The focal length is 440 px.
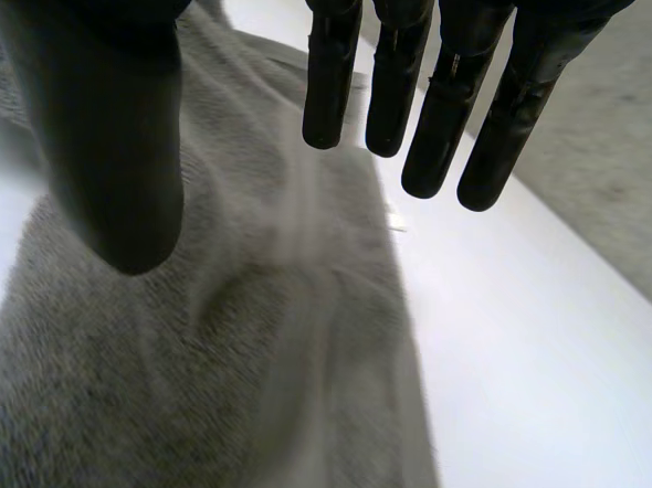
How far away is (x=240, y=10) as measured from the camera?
21.66 inches

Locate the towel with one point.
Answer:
(233, 348)

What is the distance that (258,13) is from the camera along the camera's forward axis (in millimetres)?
576

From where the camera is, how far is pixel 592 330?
0.424 m

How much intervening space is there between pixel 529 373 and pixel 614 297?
0.288 meters

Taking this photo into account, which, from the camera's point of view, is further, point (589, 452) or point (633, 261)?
point (633, 261)

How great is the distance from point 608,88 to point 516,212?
0.683ft

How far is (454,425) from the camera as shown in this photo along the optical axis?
24.9cm

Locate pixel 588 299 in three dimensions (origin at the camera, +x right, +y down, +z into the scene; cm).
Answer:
(29.0, 6.2, 47.7)

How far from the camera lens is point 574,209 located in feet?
2.037

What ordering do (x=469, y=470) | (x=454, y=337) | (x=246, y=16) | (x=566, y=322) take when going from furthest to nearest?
(x=246, y=16), (x=566, y=322), (x=454, y=337), (x=469, y=470)

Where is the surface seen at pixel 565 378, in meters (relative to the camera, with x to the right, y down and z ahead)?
(0.187, 0.105, 0.337)

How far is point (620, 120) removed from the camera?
0.565m

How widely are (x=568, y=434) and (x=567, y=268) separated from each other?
0.882ft

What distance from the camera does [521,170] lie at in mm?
654

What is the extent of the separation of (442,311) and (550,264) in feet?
0.796

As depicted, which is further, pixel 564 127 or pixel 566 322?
pixel 564 127

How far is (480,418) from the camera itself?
0.857ft
